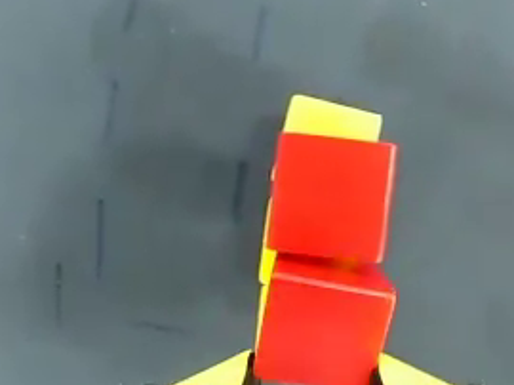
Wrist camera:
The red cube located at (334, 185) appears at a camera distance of 9.8 cm.
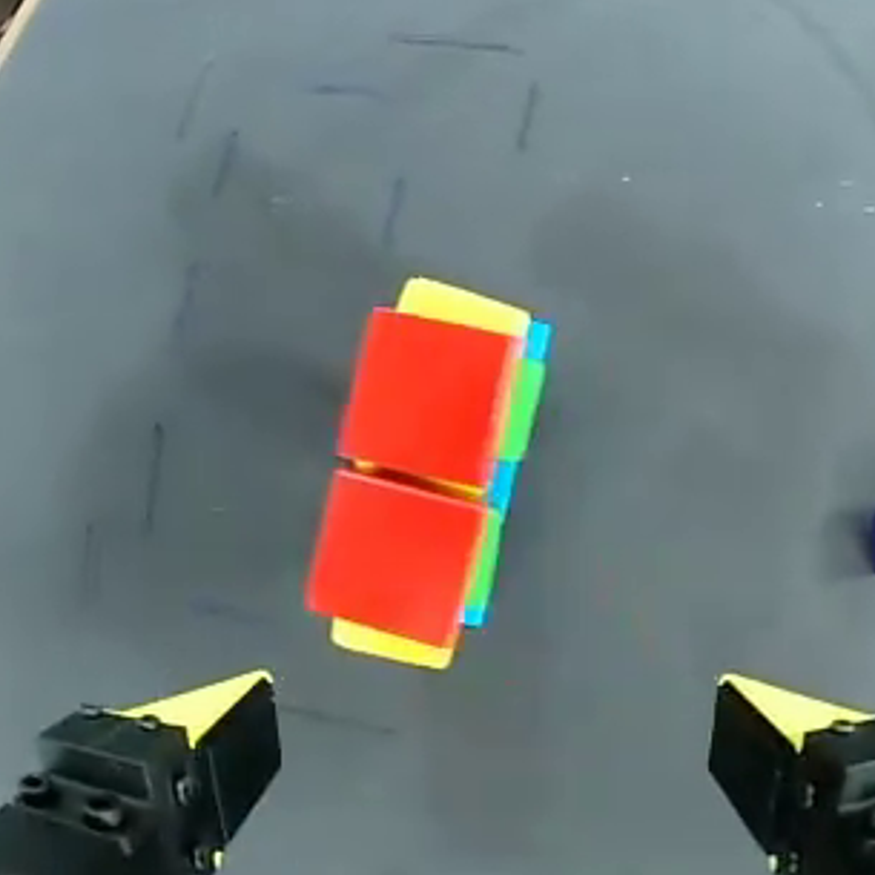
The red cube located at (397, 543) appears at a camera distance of 11.4 cm.
